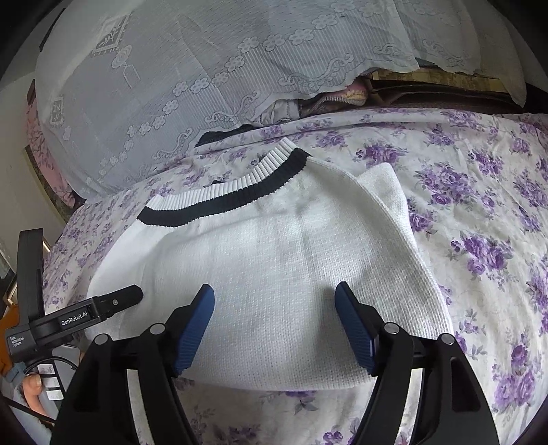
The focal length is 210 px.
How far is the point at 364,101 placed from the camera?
389 mm

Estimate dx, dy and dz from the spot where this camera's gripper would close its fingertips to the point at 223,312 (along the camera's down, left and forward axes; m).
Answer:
(0.018, 0.037, 0.005)

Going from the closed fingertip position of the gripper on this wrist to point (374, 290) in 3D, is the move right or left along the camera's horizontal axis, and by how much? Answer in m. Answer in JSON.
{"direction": "right", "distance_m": 0.056}

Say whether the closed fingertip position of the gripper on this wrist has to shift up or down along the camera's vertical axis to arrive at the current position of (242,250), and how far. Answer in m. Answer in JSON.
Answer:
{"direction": "up", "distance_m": 0.022}

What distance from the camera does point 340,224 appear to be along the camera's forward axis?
6.48 inches

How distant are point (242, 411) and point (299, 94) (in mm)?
505

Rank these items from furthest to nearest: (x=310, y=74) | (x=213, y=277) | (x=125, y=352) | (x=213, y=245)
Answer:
(x=310, y=74)
(x=213, y=245)
(x=213, y=277)
(x=125, y=352)

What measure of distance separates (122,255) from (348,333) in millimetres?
287

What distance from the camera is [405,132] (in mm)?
219

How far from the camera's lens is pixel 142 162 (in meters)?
0.583

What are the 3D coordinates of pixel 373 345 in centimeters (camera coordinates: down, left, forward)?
(4.3, -3.8, 6.6)

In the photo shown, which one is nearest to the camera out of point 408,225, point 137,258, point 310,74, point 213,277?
point 408,225

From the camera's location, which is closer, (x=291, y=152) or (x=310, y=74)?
(x=291, y=152)

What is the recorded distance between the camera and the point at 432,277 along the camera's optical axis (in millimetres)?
91

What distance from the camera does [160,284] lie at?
0.555ft

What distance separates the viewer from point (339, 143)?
0.841ft

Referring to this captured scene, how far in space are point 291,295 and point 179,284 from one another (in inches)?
3.81

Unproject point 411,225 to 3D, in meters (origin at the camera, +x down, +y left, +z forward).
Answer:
(-0.007, -0.117, 0.155)

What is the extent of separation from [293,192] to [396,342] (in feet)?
0.603

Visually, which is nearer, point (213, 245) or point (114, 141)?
point (213, 245)

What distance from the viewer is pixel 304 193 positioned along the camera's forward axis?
215 mm

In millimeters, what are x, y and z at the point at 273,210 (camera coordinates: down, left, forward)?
(-23, 2, 213)

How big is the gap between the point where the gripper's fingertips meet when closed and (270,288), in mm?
12

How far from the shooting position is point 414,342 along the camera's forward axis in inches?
2.59

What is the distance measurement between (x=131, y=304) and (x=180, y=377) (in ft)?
0.285

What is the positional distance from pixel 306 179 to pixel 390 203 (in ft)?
0.315
